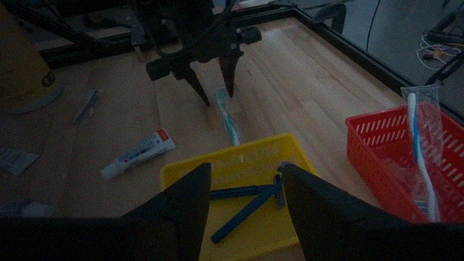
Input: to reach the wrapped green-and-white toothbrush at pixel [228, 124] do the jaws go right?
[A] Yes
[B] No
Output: [B] No
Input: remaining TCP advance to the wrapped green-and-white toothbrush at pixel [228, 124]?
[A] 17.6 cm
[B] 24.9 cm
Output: [B] 24.9 cm
